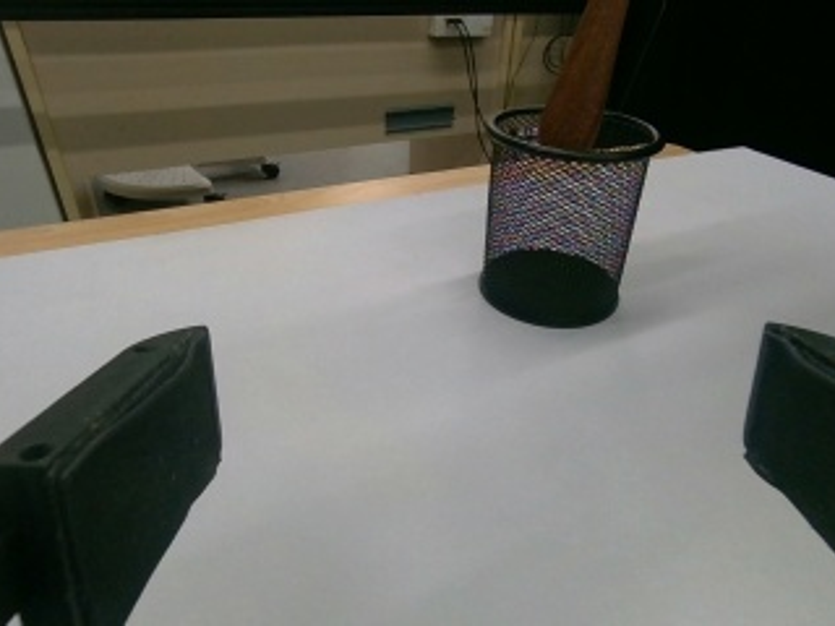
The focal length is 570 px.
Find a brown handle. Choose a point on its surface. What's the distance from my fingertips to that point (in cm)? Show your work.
Where the fingertips would meet: at (469, 350), depth: about 11.4 cm
Brown handle: at (580, 97), depth: about 30.1 cm
Forward = object depth - fingertip depth = 30.1 - 11.4 = 18.7 cm
Right of the fingertips: about 7.5 cm
Down from the fingertips: about -12.2 cm
Straight-line distance = sqrt(forward^2 + right^2 + down^2) = sqrt(18.7^2 + 7.5^2 + (-12.2)^2) = 23.6 cm
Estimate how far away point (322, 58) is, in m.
1.369
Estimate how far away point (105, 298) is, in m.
0.322
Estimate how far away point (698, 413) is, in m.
0.258
